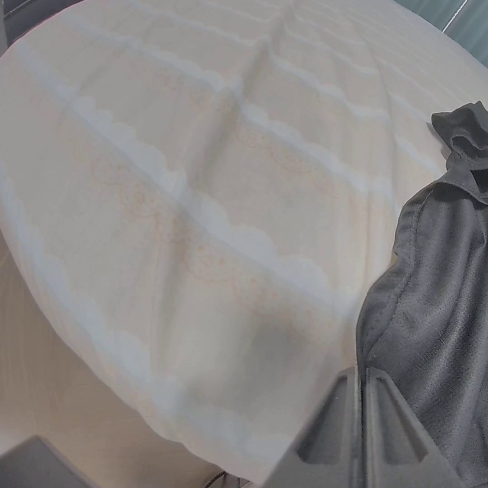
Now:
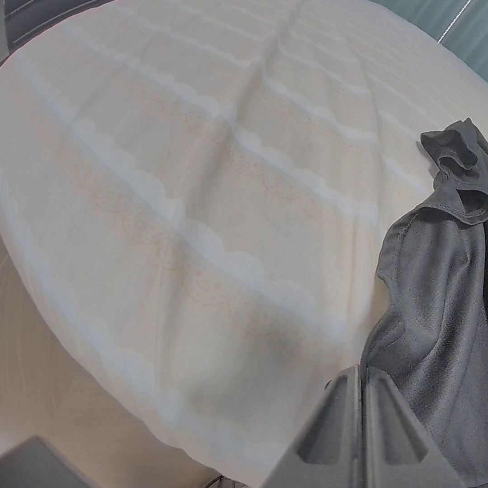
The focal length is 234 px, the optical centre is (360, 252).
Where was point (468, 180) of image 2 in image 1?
[482, 160]
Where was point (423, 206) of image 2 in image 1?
[439, 182]
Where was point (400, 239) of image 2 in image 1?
[416, 217]
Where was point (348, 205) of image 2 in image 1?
[361, 181]
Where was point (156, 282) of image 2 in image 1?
[154, 257]
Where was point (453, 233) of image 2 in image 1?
[470, 212]
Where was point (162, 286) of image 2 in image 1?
[161, 261]
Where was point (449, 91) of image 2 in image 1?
[457, 78]
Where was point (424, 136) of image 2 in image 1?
[435, 116]
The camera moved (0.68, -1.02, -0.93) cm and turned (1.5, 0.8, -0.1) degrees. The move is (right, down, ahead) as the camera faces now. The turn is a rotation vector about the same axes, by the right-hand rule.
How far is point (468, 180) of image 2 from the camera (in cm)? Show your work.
In image 1: (482, 160)
Lens distortion: too large to triangulate
Depth ≈ 20.1 cm
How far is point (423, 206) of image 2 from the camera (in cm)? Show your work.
In image 1: (439, 182)
Lens distortion: small
Without the rotation = (439, 182) rotated by (-1.5, -0.8, 0.1) degrees = (435, 189)
Disparity in y = 189 − 206 = -17 px
Pixels from centre = 189 − 252 = -63 px
Depth = (focal length × move down − pixels from centre × move ahead) ÷ disparity = (234 × (-1.02) − (-63) × (-0.93)) ÷ (-17) = (-238.68 − 58.59) ÷ (-17) = -297.27 ÷ (-17) = 17.5 cm
